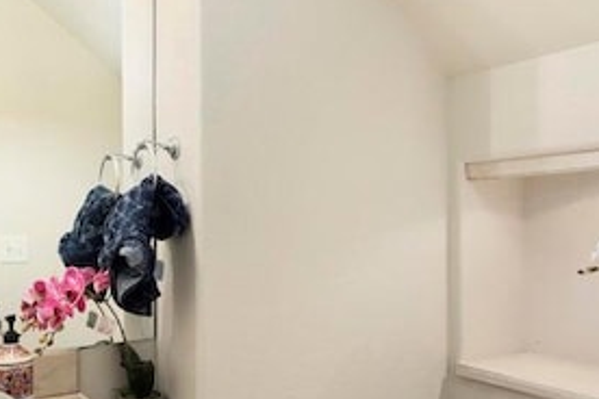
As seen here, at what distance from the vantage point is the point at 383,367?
1.62 metres

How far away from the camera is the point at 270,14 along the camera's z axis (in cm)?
144

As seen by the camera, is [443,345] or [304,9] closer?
[304,9]

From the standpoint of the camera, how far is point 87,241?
1.37m

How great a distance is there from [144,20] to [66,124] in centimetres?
34

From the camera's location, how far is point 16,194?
1.45 meters

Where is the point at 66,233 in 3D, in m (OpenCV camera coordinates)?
(-0.59, 0.09, 1.47)

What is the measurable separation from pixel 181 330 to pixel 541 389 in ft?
3.06

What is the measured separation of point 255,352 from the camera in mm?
1368

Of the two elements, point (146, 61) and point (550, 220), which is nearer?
point (146, 61)

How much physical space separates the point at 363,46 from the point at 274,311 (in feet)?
2.43

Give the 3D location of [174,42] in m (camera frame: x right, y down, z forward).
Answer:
(-0.30, -0.37, 1.43)

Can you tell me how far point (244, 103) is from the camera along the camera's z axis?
138 centimetres

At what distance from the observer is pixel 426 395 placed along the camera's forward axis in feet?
5.66

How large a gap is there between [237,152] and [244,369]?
0.50 metres

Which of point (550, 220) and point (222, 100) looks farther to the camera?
point (550, 220)

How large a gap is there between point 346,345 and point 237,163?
558 millimetres

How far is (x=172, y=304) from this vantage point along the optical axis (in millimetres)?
1408

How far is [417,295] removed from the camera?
171 centimetres

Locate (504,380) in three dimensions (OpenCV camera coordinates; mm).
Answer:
(550, 495, 1639)

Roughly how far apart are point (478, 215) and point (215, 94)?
3.00ft
